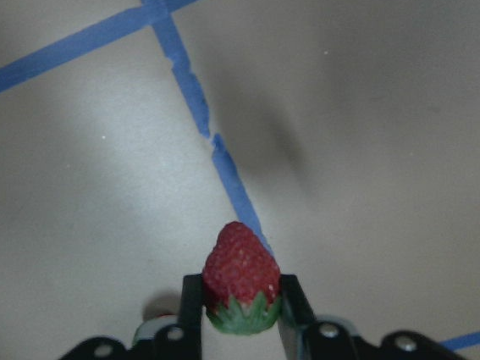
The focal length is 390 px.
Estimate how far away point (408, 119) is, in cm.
18.7
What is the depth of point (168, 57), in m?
0.18
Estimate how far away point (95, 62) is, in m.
0.18
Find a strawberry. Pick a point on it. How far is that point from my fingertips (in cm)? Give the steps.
Where the fingertips would meet: at (240, 299), depth ≈ 16.0 cm
Strawberry: at (241, 271), depth ≈ 13.7 cm
Forward = object depth - fingertip depth = 13.7 - 16.0 = -2.3 cm
Right of the fingertips ≈ -0.1 cm
Down from the fingertips ≈ -1.8 cm
Distance = sqrt(forward^2 + right^2 + down^2) = sqrt((-2.3)^2 + (-0.1)^2 + (-1.8)^2) = 2.9 cm
